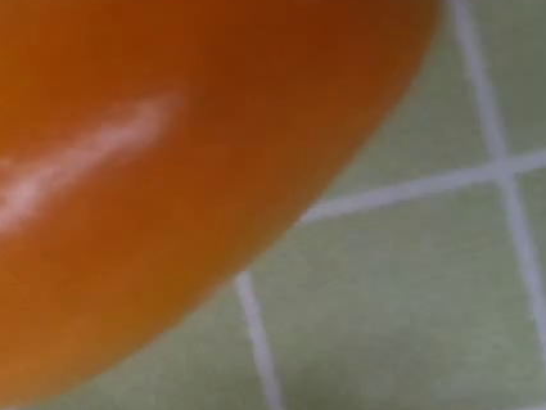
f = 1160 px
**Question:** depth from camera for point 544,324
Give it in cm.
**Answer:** That's 18.3cm.

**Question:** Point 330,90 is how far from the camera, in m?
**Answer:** 0.150m, roughly.

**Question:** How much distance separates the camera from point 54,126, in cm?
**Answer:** Maybe 14.7cm.

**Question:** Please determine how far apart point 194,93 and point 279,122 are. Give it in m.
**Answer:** I'd say 0.012m.

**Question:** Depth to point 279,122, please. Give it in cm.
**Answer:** About 15.0cm from the camera.

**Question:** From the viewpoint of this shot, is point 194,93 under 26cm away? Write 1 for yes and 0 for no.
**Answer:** 1

